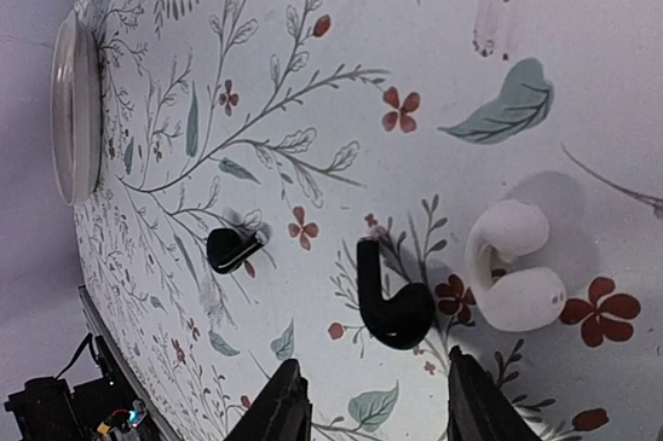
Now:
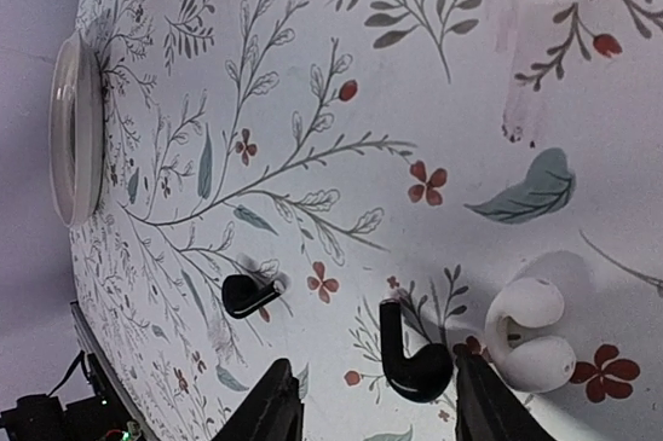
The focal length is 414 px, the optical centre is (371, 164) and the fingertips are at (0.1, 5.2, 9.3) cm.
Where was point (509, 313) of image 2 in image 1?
[491, 241]
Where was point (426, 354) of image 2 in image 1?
[406, 294]
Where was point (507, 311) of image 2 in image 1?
[488, 238]
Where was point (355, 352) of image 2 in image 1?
[337, 301]
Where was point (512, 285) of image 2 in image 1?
[491, 210]
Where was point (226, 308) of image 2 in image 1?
[212, 264]
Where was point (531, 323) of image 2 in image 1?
[514, 250]
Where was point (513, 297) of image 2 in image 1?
[493, 221]
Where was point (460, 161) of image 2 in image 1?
[432, 82]
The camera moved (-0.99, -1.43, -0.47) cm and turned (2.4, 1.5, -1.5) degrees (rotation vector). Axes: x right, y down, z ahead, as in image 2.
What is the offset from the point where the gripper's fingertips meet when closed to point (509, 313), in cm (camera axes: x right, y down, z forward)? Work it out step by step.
Match in image 1: (491, 241)
Lens distortion: too large to triangulate
Estimated depth: about 8.8 cm
Right of the camera: about 3.2 cm
Down from the camera: about 3.5 cm
Offset = (right, down, depth) - fingertips = (3.2, 3.5, 8.8) - (0.1, 5.2, 9.3) = (3.1, -1.7, -0.5) cm
Between the fingers? maybe
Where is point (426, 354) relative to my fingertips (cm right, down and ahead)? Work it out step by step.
Match in image 1: (406, 294)
Lens distortion: too large to triangulate
Estimated depth: about 10.4 cm
Right of the camera: about 1.5 cm
Down from the camera: about 5.2 cm
Offset = (right, down, depth) - fingertips = (1.5, 5.2, 10.4) - (0.1, 5.2, 9.3) = (1.4, 0.0, 1.1) cm
Between the fingers? maybe
